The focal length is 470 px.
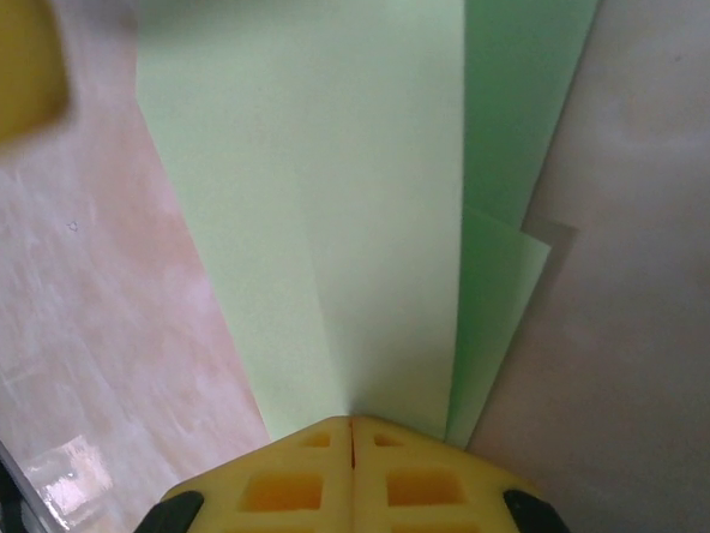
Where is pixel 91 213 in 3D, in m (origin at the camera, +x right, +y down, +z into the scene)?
(-0.082, -0.017, 0.145)

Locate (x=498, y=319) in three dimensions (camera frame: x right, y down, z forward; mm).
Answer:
(22, 8, 71)

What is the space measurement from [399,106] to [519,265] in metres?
0.03

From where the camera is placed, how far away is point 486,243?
0.07 m

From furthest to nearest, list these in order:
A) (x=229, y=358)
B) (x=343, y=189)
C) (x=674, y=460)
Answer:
1. (x=229, y=358)
2. (x=343, y=189)
3. (x=674, y=460)

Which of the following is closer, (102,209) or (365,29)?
(365,29)

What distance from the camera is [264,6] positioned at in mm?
85

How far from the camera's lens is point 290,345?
10.0cm

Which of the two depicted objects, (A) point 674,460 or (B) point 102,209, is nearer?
(A) point 674,460

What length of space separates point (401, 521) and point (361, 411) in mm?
34

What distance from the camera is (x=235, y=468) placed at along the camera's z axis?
70 mm

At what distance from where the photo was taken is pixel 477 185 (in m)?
0.07

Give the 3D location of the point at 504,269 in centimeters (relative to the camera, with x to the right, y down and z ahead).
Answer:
(2.2, 0.0, 6.9)

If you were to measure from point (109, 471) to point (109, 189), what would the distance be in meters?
0.11

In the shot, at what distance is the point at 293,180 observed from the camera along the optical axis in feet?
0.29

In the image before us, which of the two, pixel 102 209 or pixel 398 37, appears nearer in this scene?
pixel 398 37

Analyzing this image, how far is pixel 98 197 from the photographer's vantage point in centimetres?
14.0

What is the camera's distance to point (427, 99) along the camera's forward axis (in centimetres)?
7.0

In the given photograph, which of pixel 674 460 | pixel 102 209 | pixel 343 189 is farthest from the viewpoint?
pixel 102 209

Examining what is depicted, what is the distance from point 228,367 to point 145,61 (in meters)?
0.08

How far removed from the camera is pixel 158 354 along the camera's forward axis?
0.451 feet

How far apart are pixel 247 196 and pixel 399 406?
5.2cm

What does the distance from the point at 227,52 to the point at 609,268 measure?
0.08 m
